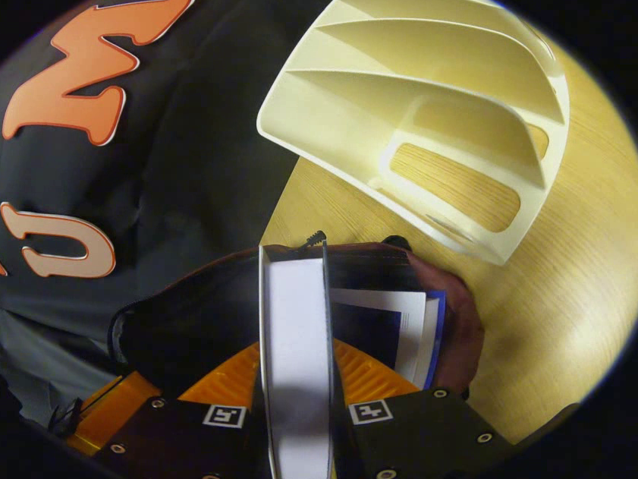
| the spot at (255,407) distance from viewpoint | 0.071 metres |
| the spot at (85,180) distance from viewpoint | 0.270 metres |
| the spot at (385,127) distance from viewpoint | 0.282 metres |
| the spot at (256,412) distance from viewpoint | 0.068 metres |
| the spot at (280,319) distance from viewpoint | 0.122 metres |
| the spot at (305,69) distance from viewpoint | 0.187 metres |
